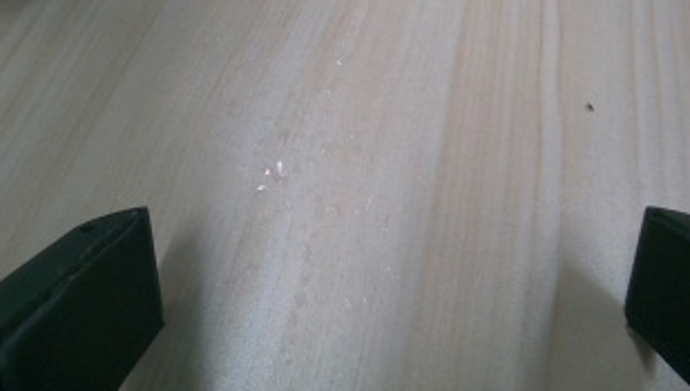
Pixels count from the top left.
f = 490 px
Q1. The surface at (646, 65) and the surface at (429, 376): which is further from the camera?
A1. surface at (646, 65)

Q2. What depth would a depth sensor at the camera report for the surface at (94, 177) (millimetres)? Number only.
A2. 111

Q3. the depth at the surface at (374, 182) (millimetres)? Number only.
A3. 111

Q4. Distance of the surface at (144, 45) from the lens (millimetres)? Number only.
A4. 129

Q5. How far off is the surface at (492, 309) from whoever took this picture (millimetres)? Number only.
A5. 98

